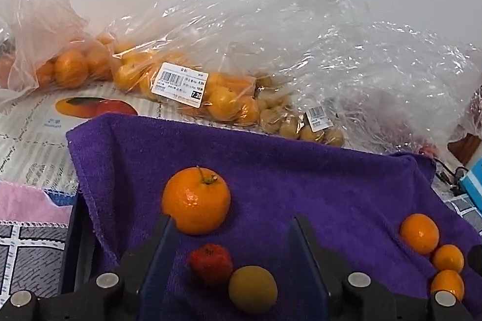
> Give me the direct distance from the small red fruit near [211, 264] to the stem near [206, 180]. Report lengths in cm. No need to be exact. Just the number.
5
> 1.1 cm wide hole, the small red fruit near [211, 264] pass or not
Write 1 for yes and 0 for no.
0
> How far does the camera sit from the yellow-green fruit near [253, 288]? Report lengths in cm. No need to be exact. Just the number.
14
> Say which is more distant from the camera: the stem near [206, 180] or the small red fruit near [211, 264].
stem
